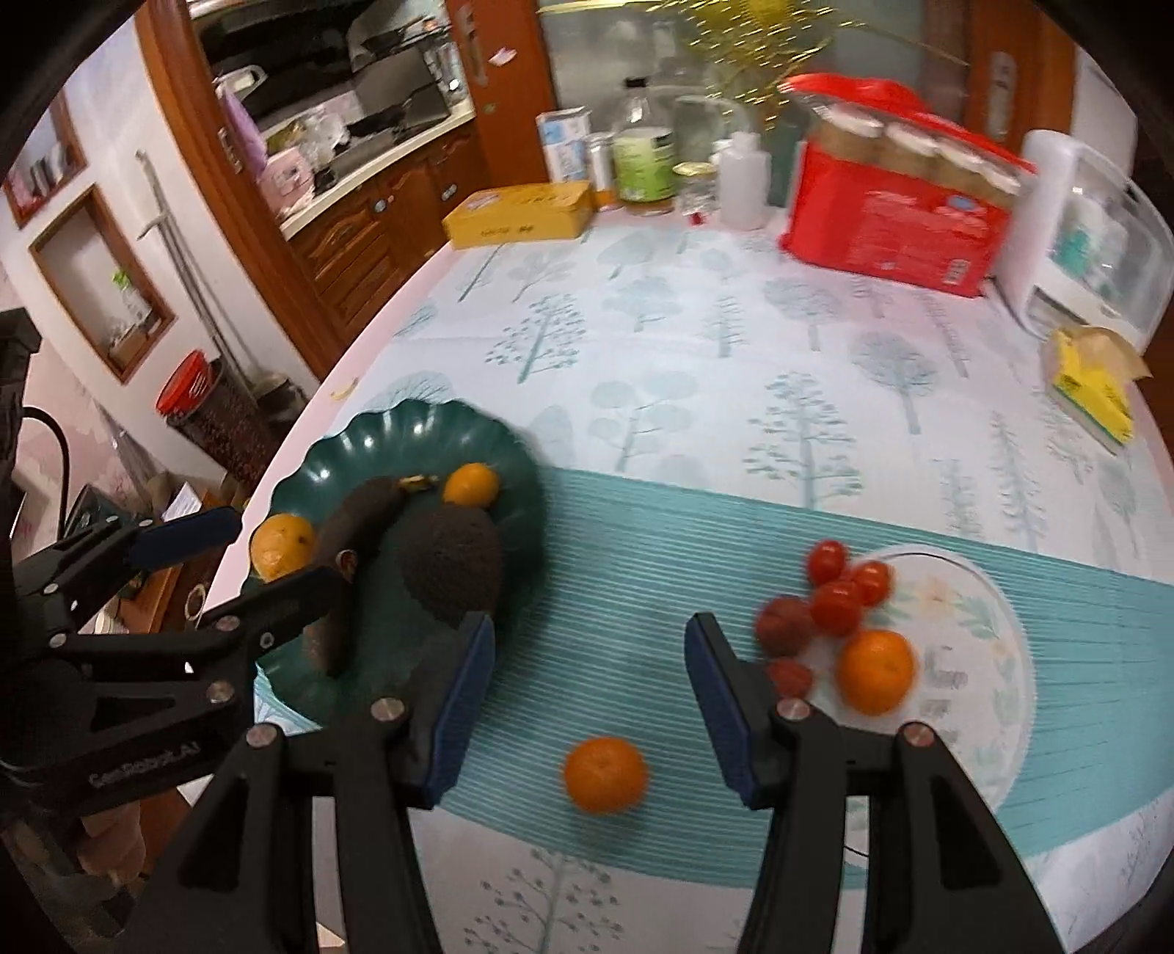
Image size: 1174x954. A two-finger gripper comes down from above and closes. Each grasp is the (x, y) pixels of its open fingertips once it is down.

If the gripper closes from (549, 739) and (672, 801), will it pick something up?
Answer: Yes

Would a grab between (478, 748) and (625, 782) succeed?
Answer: No

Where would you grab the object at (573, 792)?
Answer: [[570, 728], [646, 819]]

